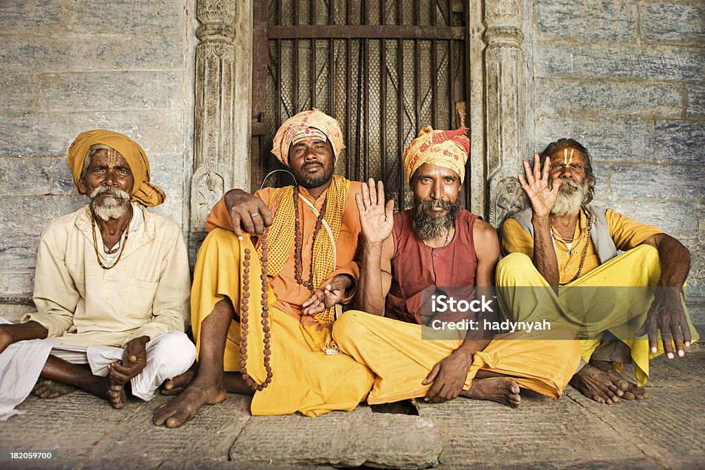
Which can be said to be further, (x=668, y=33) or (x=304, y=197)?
(x=668, y=33)

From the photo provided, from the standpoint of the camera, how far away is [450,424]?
2.46 metres

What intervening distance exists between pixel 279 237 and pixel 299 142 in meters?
0.71

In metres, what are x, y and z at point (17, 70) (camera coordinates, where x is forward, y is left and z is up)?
(4.08, 2.73, 1.34)

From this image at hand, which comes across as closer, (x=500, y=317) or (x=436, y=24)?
(x=500, y=317)

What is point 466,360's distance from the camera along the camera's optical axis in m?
2.77

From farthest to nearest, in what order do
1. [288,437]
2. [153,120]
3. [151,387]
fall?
[153,120]
[151,387]
[288,437]

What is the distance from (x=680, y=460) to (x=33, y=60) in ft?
16.5

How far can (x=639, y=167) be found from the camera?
4.11m

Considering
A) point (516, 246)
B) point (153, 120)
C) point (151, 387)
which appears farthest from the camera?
point (153, 120)

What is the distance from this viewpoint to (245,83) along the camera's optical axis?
4109mm

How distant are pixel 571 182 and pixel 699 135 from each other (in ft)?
5.34

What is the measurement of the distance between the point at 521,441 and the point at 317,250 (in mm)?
1619

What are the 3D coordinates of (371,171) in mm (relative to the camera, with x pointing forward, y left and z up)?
(4332, -164, 554)

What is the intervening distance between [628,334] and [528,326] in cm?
66

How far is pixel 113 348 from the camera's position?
278 centimetres

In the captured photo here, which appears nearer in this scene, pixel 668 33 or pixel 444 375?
pixel 444 375

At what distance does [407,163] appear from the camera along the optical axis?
3.52 metres

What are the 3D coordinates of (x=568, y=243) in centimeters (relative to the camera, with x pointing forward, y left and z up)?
(342, -147, -6)

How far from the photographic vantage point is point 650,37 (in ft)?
13.5

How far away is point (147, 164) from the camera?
3531 millimetres

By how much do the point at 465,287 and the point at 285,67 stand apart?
8.21ft

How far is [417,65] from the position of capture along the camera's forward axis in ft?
14.2
